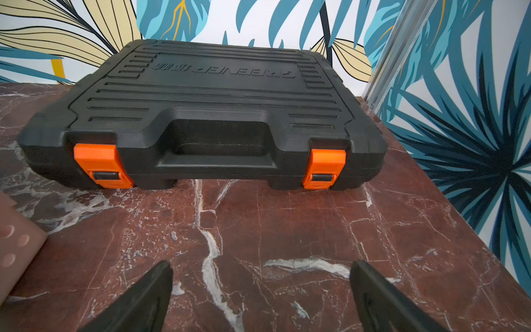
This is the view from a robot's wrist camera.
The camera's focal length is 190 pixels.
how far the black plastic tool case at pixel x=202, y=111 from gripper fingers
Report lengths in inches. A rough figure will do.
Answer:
Around 6 in
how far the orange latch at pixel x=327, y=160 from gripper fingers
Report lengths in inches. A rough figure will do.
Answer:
Around 5 in
